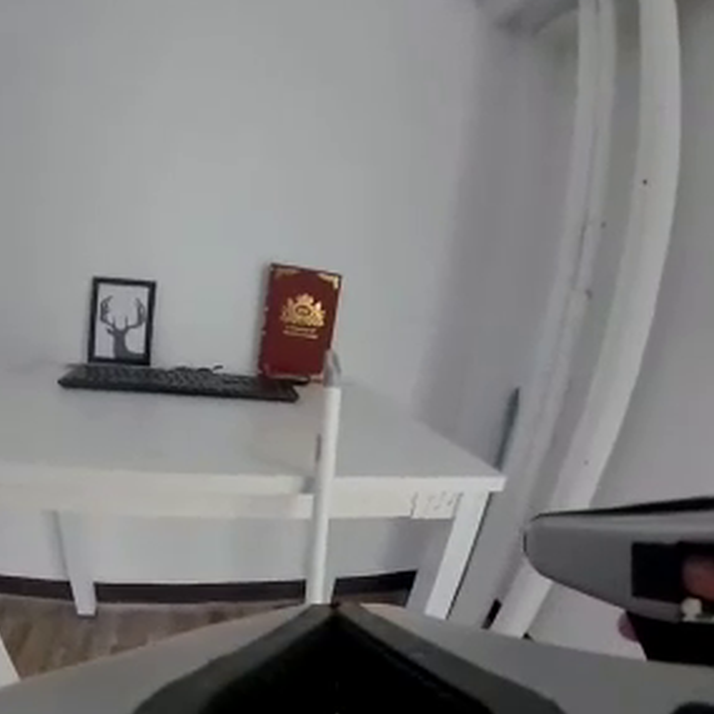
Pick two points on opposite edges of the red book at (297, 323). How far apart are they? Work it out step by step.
Actual span ≈ 17.2 cm
Endpoints: (264, 319), (334, 328)
Span in pixels = √((334 - 264)² + (328 - 319)²) = 71 px
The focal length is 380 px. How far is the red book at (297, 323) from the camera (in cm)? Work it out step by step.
Distance from the camera = focal length × actual span / span in pixels = 380 × 17.2 / 71 = 92.1 cm
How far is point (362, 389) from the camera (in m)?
0.954
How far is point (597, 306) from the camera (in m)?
0.697
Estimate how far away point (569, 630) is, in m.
0.862
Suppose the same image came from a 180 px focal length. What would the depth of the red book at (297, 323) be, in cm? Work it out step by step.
Distance from the camera = focal length × actual span / span in pixels = 180 × 17.2 / 71 = 43.6 cm
